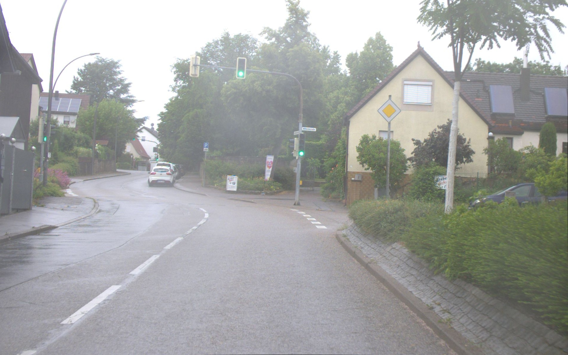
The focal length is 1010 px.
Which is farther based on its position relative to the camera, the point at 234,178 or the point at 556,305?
the point at 234,178

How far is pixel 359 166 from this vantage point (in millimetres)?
49518

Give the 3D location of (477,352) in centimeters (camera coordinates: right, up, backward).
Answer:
(151, -137, -783)

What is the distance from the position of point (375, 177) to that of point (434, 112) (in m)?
4.24

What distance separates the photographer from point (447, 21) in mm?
15761

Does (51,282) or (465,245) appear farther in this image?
(51,282)

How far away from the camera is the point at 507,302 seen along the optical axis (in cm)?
865

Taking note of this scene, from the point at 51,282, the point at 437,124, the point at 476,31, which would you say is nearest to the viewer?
the point at 51,282

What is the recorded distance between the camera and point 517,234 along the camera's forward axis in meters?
8.80

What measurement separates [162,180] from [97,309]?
64.3 metres

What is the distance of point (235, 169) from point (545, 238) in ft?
203

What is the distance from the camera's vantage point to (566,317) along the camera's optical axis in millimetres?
6854

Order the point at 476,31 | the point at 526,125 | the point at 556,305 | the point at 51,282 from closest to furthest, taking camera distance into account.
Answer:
the point at 556,305
the point at 51,282
the point at 476,31
the point at 526,125

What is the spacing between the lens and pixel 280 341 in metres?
8.70

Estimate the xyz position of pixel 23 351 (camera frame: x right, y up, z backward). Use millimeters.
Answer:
(-2095, -1433, -8208)

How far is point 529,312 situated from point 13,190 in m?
19.5

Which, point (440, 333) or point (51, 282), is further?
point (51, 282)

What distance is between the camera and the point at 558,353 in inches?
271

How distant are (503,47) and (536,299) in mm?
8525

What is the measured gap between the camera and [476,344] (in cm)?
805

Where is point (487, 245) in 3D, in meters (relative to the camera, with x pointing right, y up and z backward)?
(1.90, -0.66, -9.42)

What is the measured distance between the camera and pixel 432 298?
10.8 metres

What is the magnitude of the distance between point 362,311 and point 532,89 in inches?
1852
